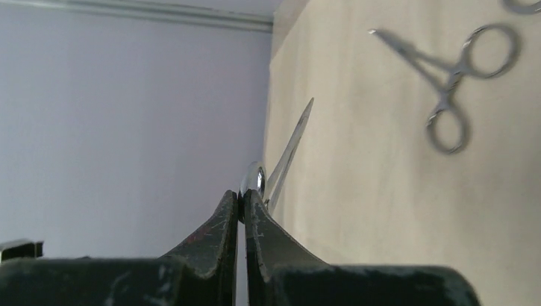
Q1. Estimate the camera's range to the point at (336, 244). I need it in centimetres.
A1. 30.3

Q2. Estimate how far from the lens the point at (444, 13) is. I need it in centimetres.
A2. 18.3

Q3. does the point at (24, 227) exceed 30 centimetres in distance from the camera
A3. yes

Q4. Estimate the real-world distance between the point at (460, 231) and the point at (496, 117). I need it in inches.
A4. 2.2

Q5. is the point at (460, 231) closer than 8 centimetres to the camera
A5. no

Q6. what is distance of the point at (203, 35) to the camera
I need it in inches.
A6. 28.9

